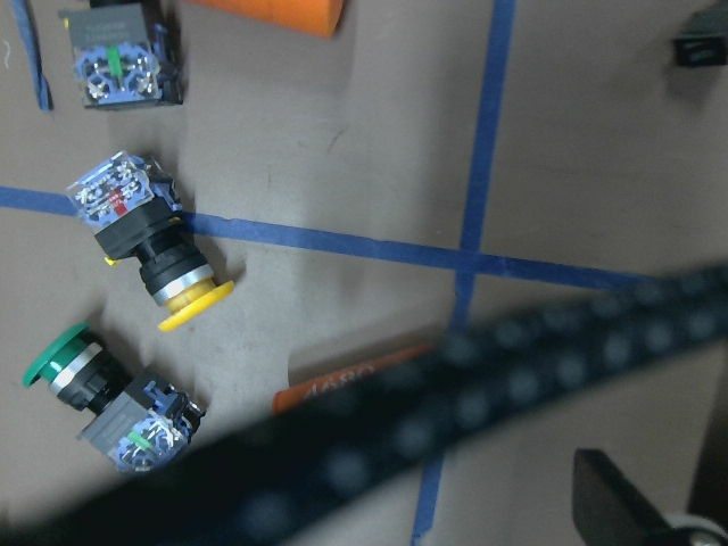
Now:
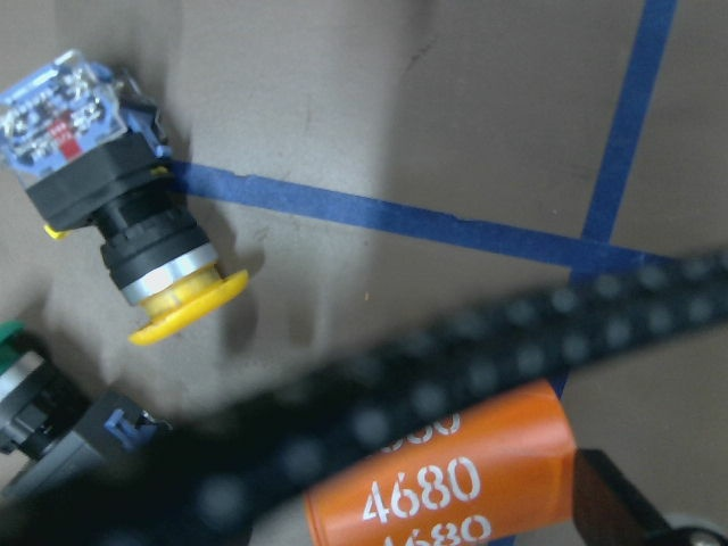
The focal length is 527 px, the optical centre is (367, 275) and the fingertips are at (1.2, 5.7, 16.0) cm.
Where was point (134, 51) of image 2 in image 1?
[157, 144]
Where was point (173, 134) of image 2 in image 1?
[183, 195]
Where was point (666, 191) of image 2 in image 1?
[512, 215]
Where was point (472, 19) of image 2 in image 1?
[370, 111]
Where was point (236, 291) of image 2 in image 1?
[225, 293]
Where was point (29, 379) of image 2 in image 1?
[93, 360]
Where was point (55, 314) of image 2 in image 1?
[109, 318]
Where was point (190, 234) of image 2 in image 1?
[195, 258]
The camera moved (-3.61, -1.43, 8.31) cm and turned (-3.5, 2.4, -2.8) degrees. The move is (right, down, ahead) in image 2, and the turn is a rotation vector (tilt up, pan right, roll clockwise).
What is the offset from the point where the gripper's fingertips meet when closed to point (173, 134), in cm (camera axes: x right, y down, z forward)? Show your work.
In image 1: (183, 195)
Lens distortion: small, but the parallax is too slight for a reliable depth
Depth ≈ 16.5 cm
Right of the camera = (x - centre x) * depth / focal length = (173 - 367) * 16.5 / 527 = -6.1 cm
Down from the camera = (y - centre y) * depth / focal length = (134 - 275) * 16.5 / 527 = -4.4 cm
Offset = (right, down, depth) - fingertips = (-6.1, -4.4, 16.5) - (1.2, 5.7, 16.0) = (-7.3, -10.1, 0.5) cm
Would the fingertips close on that exact spot? no
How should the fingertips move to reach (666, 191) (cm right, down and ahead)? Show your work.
In image 1: (512, 215)
Lens distortion: small
Corrected for the turn = (512, 215) rotated by (3.5, -2.4, 2.8) degrees = (493, 190)
Parallax in x = 493 - 666 = -173 px
Pixels from centre = 493 - 367 = 126 px
Depth = (focal length * move right - pixels from centre * move ahead) / parallax = (527 * (-3.61) - 126 * 8.31) / (-173) = (-1902.47 - 1047.06) / (-173) = -2949.53 / (-173) = 17.0 cm
Right of the camera = (x - centre x) * depth / focal length = (666 - 367) * 17.0 / 527 = 9.6 cm
Down from the camera = (y - centre y) * depth / focal length = (191 - 275) * 17.0 / 527 = -2.7 cm
Offset = (right, down, depth) - fingertips = (9.6, -2.7, 17.0) - (1.2, 5.7, 16.0) = (8.4, -8.4, 1.0) cm
Would the fingertips close on that exact spot? no
